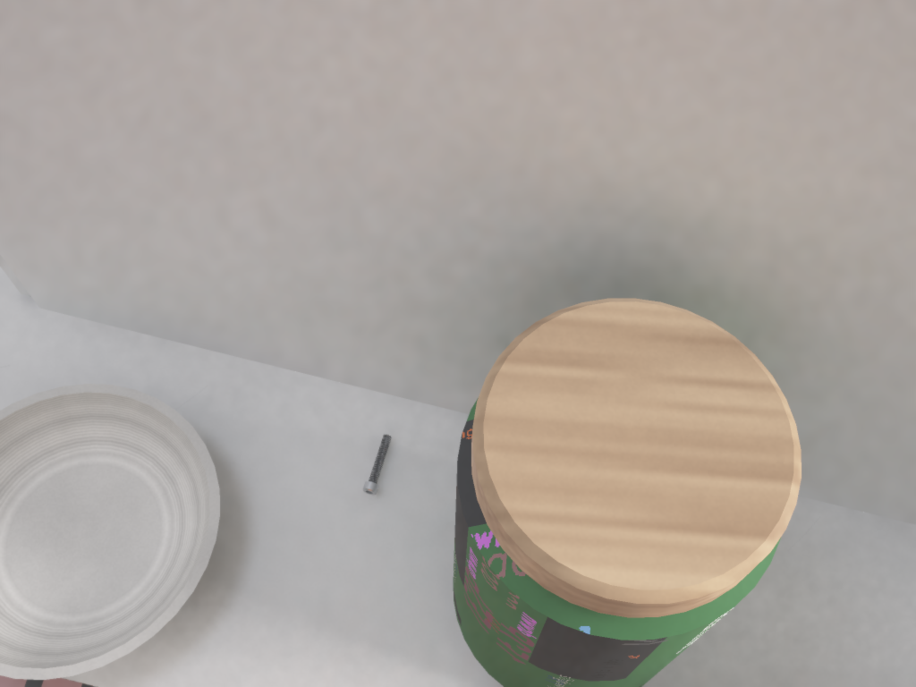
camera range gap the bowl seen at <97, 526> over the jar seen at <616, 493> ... 12.0 centimetres
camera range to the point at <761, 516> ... 17.7 centimetres
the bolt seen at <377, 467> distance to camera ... 30.9 centimetres
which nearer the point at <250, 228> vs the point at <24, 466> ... The point at <250, 228>
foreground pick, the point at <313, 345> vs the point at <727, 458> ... The point at <727, 458>
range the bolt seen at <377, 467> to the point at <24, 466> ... 11.1 centimetres
